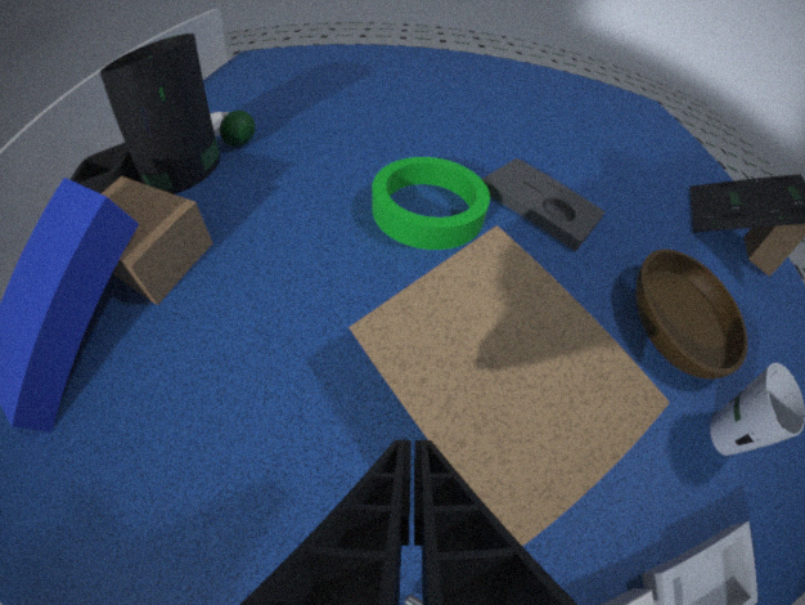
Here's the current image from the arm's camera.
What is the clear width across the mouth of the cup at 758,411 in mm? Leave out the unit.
53
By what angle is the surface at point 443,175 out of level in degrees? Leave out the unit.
90
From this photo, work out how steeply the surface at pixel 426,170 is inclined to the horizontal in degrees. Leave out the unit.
89
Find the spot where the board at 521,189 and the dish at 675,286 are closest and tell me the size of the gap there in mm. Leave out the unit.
56
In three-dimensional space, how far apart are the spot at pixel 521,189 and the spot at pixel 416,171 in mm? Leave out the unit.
101
